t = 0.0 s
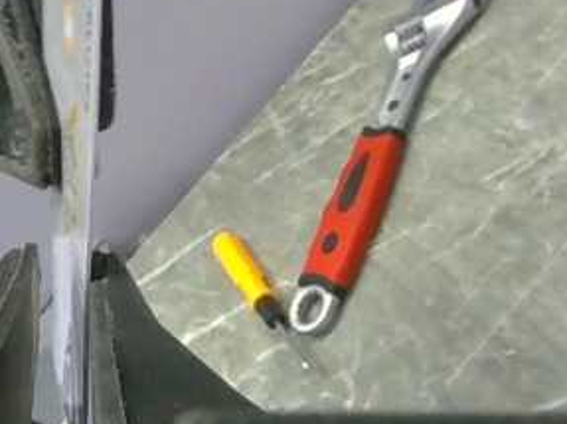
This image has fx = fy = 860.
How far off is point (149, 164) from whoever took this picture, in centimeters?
70.9 centimetres
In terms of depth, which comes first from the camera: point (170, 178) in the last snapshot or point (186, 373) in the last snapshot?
point (186, 373) in the last snapshot
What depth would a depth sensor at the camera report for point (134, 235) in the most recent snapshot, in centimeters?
74.5 centimetres
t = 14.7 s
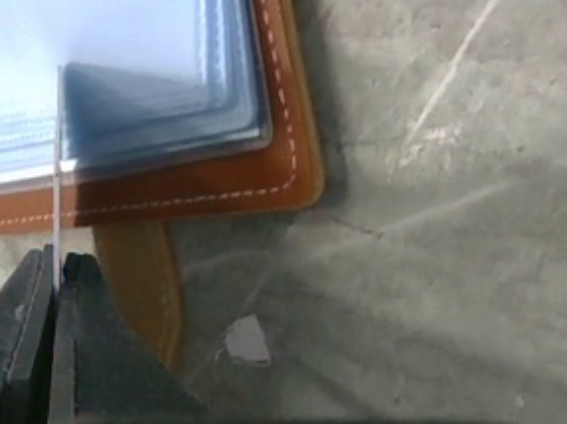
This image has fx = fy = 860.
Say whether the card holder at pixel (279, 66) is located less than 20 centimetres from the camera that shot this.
yes
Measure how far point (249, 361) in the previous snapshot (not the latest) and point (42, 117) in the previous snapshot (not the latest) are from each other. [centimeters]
40.8 centimetres
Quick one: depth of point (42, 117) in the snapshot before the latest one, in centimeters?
16.4 centimetres
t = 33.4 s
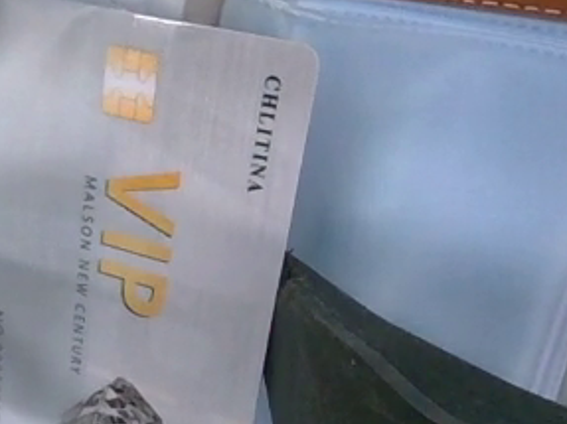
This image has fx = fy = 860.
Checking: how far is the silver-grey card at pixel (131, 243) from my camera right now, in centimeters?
13.9 centimetres
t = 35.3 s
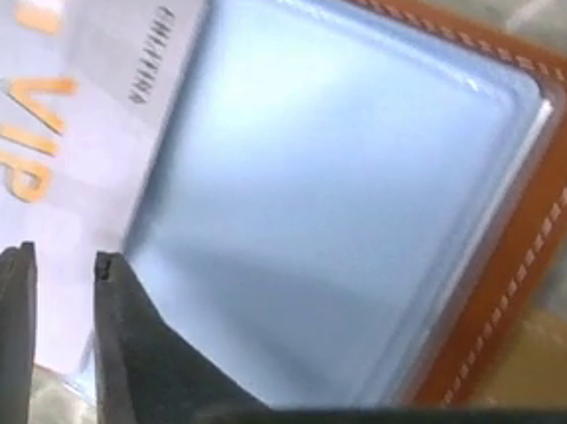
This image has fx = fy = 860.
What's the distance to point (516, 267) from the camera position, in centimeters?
15.5 centimetres
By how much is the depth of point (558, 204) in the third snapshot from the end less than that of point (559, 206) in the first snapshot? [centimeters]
33.5 centimetres
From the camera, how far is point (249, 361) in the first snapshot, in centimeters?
55.5 centimetres
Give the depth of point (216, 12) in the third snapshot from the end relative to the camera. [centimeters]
13.2 centimetres
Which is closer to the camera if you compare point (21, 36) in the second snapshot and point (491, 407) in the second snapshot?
point (491, 407) in the second snapshot
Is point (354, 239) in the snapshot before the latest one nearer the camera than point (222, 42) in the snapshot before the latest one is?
no
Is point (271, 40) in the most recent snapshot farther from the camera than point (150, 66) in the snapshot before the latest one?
yes
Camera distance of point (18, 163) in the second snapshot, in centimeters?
17.0 centimetres
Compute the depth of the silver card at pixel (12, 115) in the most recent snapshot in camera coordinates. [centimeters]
15.5 centimetres
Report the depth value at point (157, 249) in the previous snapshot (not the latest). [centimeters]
13.9 centimetres
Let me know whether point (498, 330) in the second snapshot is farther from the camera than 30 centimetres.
no
